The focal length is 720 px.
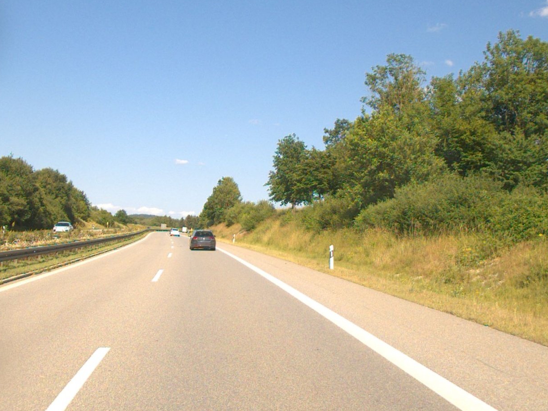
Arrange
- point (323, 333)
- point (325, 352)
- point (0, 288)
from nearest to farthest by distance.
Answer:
point (325, 352) < point (323, 333) < point (0, 288)

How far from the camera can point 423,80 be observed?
77305mm

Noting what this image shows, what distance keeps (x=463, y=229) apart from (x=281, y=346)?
75.1 feet

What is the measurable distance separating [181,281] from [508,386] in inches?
561

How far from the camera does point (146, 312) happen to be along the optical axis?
12886 mm

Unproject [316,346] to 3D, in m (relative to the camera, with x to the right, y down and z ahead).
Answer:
(0.55, 1.75, 9.47)

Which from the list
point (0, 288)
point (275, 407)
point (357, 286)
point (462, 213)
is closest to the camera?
point (275, 407)

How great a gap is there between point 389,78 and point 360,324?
67.0m

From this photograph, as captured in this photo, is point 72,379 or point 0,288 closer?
point 72,379

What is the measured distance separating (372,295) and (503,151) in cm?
4594

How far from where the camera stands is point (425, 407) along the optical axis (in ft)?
20.7

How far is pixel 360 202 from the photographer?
47609 millimetres

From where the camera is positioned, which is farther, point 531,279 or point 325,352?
point 531,279

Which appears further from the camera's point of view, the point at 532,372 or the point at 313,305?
the point at 313,305

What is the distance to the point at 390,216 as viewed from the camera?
130 feet

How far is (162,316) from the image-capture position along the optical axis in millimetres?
12602

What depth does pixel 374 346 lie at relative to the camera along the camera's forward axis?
31.1 ft

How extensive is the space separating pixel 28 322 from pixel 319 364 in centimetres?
548

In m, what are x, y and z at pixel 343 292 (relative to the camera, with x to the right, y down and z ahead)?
(1.67, 2.01, 17.69)

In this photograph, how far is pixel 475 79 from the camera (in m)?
67.5

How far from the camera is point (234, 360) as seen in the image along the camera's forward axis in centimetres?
836

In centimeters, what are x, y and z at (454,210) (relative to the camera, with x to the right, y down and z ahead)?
(784, 23, 3223)

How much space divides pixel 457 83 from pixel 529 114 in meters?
6.64
